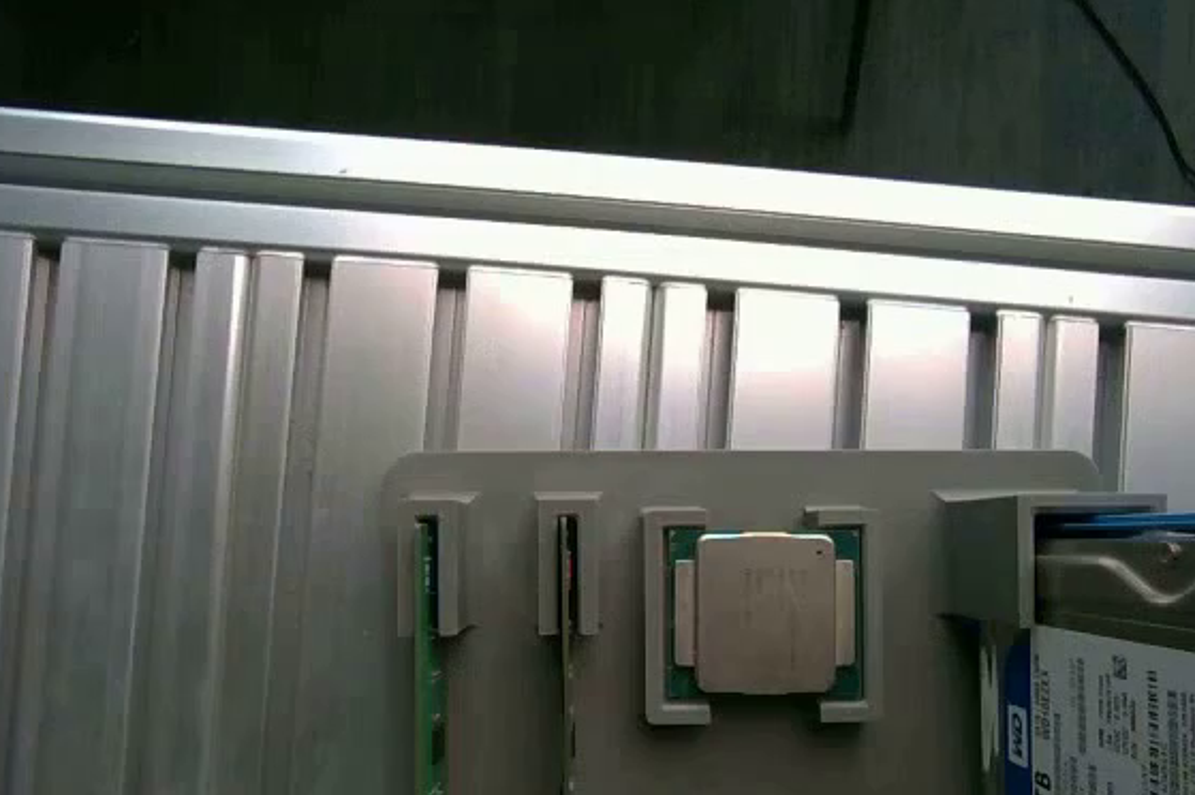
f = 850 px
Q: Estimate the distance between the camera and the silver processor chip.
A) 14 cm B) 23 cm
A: B
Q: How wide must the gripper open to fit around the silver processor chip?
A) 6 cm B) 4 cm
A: B
